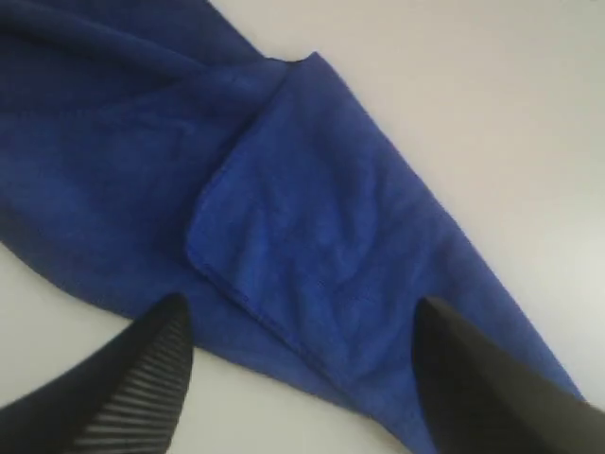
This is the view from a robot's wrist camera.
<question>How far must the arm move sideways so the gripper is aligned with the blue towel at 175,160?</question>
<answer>69mm to the left</answer>
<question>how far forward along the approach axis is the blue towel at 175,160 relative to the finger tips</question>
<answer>Approx. 156mm</answer>
